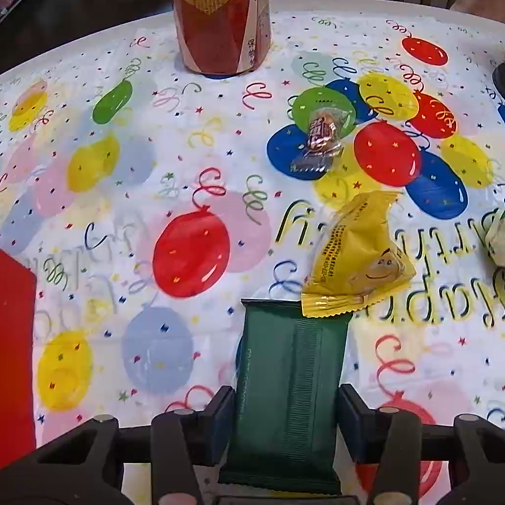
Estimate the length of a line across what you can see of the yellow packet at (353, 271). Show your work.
Real size ≈ 4.6 cm
Endpoints: (340, 209), (362, 309)
Apparent size = sqrt((362 - 340)^2 + (309 - 209)^2) = 102 px
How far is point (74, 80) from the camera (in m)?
0.245
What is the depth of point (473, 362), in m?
0.169
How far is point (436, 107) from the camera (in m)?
0.226
